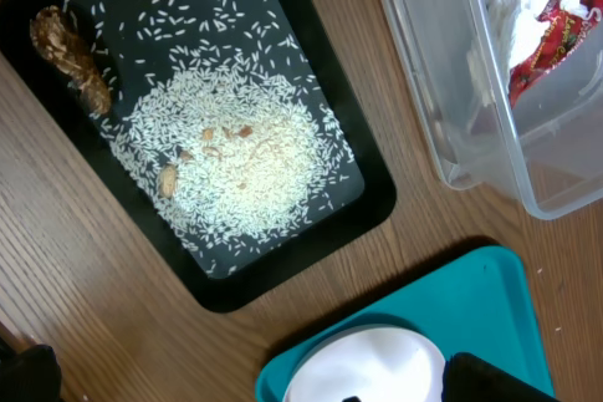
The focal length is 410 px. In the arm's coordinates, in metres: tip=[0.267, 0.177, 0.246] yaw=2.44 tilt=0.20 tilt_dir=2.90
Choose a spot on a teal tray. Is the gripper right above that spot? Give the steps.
Teal tray: pixel (466, 306)
Where the gripper would land: (198, 157)
Error right in the picture ~ 0.281 m
Error up in the picture ~ -0.168 m
Picture right, in the arm's axes = (cos(yaw), sin(yaw)) = (cos(2.44), sin(2.44)) = (-0.764, 0.645)
Picture up, in the arm's axes = (-sin(yaw), cos(yaw)) = (-0.645, -0.764)
Move = error right * picture right + error up * picture up = 0.281 * (-0.764, 0.645) + (-0.168) * (-0.645, -0.764) = (-0.106, 0.310) m
New position = tip + move = (0.267, 0.177) + (-0.106, 0.310) = (0.161, 0.487) m
Distance to move = sqrt((-0.106)**2 + 0.310**2) = 0.328 m
Lined up (within 0.02 m)? 0.328 >= 0.02, so no
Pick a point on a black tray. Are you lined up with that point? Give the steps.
Black tray: pixel (223, 294)
Where the gripper would land: (198, 157)
Error right in the picture ~ 0.017 m
Error up in the picture ~ -0.123 m
Picture right, in the arm's axes = (cos(yaw), sin(yaw)) = (cos(2.44), sin(2.44)) = (-0.764, 0.645)
Picture up, in the arm's axes = (-sin(yaw), cos(yaw)) = (-0.645, -0.764)
Move = error right * picture right + error up * picture up = 0.017 * (-0.764, 0.645) + (-0.123) * (-0.645, -0.764) = (0.066, 0.105) m
New position = tip + move = (0.267, 0.177) + (0.066, 0.105) = (0.333, 0.282) m
Distance to move = sqrt(0.066**2 + 0.105**2) = 0.124 m
Lined up (within 0.02 m)? 0.124 >= 0.02, so no
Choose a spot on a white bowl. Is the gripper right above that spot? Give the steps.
White bowl: pixel (378, 365)
Where the gripper would land: (198, 157)
Error right in the picture ~ 0.186 m
Error up in the picture ~ -0.233 m
Picture right, in the arm's axes = (cos(yaw), sin(yaw)) = (cos(2.44), sin(2.44)) = (-0.764, 0.645)
Picture up, in the arm's axes = (-sin(yaw), cos(yaw)) = (-0.645, -0.764)
Move = error right * picture right + error up * picture up = 0.186 * (-0.764, 0.645) + (-0.233) * (-0.645, -0.764) = (0.008, 0.298) m
New position = tip + move = (0.267, 0.177) + (0.008, 0.298) = (0.275, 0.475) m
Distance to move = sqrt(0.008**2 + 0.298**2) = 0.298 m
Lined up (within 0.02 m)? 0.298 >= 0.02, so no
